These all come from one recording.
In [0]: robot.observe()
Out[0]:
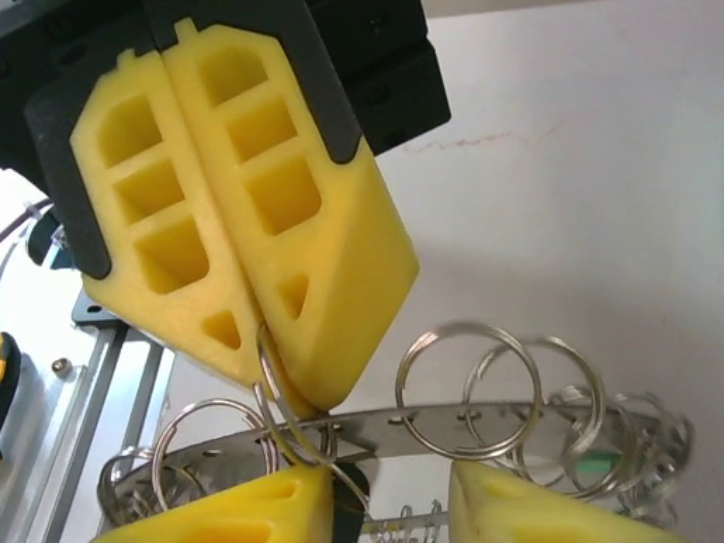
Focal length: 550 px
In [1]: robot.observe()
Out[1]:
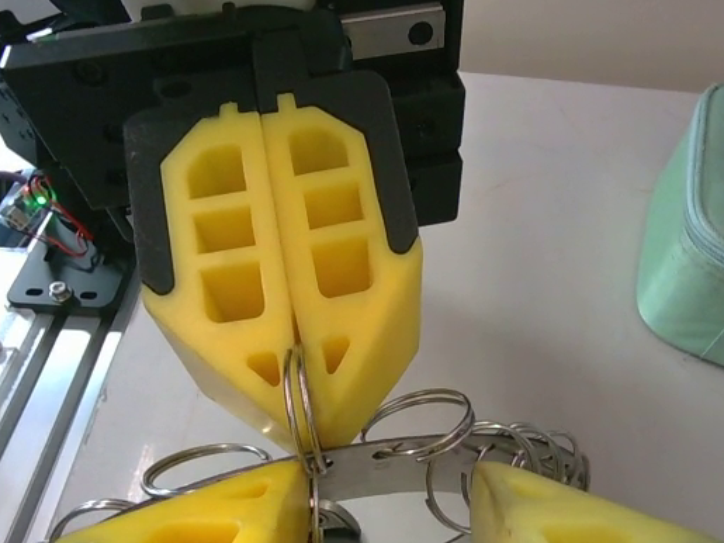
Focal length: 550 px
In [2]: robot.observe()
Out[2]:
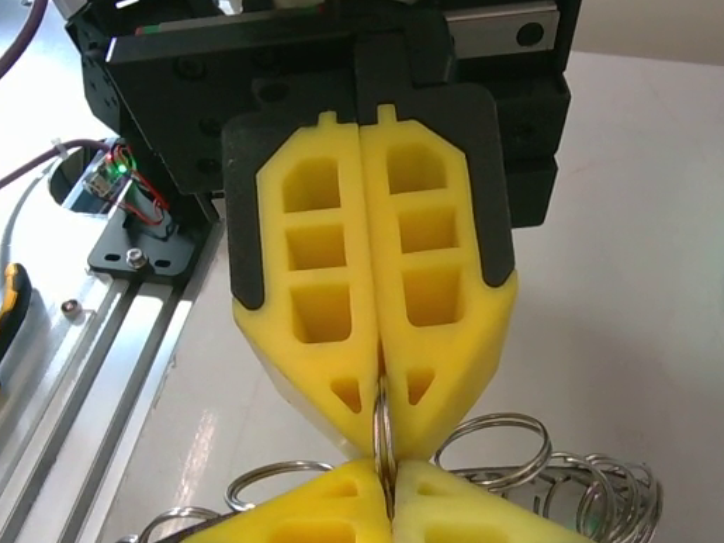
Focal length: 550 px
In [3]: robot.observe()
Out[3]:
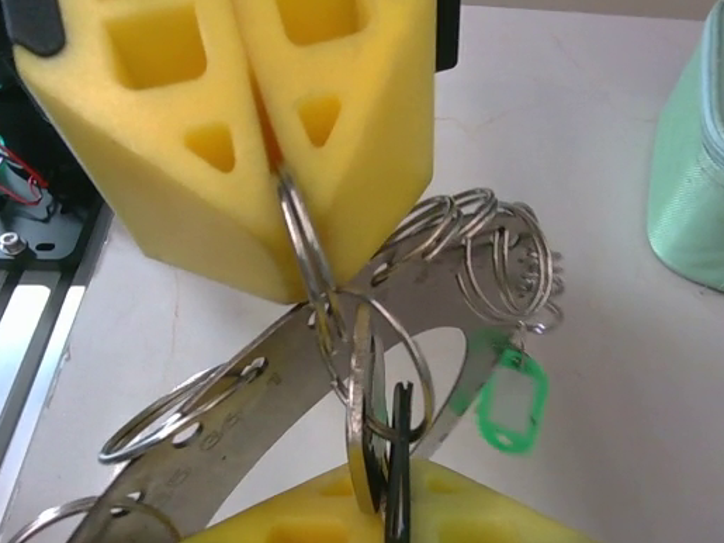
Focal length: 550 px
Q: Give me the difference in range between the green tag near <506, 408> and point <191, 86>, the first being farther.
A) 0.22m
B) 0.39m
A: A) 0.22m
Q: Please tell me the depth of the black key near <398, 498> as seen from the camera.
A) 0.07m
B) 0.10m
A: A) 0.07m
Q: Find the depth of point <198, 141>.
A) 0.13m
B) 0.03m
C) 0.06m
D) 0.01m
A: C) 0.06m
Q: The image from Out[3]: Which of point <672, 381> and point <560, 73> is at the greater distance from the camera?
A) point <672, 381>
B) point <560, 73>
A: B) point <560, 73>
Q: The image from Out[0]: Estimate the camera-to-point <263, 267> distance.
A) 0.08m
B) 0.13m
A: A) 0.08m
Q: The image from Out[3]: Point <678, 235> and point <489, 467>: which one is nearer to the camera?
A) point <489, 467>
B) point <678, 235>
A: A) point <489, 467>
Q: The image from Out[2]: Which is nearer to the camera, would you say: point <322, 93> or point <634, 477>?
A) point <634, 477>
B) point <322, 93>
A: B) point <322, 93>
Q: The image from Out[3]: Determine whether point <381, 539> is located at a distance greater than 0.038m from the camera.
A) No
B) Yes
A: B) Yes
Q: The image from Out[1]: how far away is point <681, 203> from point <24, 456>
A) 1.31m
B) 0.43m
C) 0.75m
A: B) 0.43m
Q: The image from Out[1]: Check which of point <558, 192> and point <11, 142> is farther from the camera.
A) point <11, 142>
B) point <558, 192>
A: B) point <558, 192>
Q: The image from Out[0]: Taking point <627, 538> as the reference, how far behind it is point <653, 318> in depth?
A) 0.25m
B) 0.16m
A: A) 0.25m
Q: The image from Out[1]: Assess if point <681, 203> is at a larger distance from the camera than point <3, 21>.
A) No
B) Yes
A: B) Yes
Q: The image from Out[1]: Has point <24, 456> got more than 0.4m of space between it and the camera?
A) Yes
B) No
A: B) No
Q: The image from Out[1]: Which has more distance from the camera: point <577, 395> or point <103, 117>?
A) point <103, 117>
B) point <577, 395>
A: B) point <577, 395>
